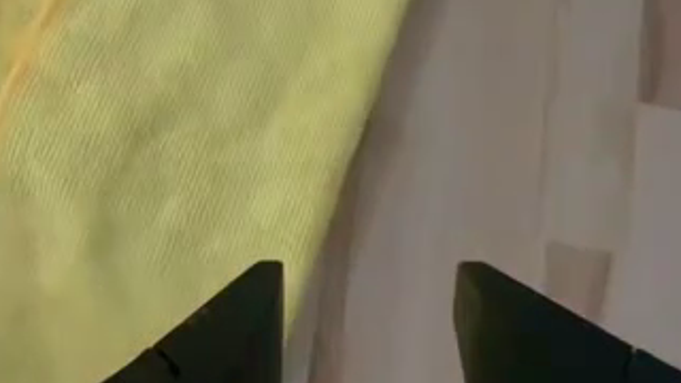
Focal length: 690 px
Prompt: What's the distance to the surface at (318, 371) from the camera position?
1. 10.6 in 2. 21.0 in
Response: 1

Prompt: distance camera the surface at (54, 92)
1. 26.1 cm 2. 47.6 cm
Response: 1

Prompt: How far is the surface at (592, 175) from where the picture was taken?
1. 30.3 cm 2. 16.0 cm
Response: 1

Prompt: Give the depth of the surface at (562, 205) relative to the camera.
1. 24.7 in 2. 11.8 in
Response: 2

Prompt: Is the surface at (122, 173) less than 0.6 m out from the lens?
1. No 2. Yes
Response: 2

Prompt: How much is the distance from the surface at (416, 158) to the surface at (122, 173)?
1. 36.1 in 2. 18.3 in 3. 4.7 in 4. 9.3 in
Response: 3

